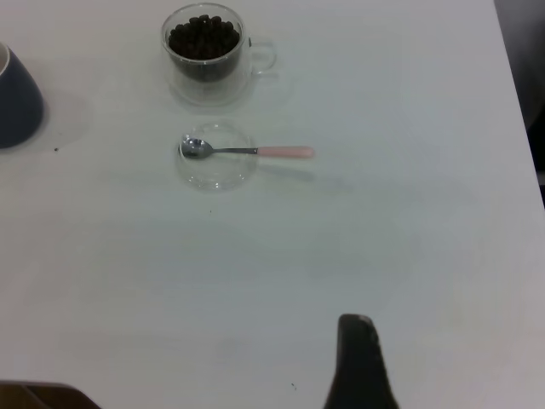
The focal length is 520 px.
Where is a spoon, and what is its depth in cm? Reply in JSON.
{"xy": [193, 148], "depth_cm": 55.1}
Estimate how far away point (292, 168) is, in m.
0.543
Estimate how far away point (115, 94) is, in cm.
58.5
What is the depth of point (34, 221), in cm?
50.7
